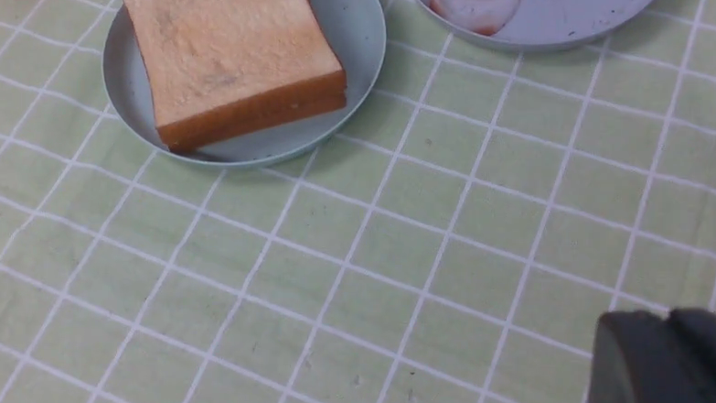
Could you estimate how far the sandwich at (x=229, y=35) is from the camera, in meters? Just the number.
0.514
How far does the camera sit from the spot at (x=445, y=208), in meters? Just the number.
0.492
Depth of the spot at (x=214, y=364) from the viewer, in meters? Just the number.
0.460
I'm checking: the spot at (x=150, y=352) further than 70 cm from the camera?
no
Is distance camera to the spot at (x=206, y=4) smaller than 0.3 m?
no
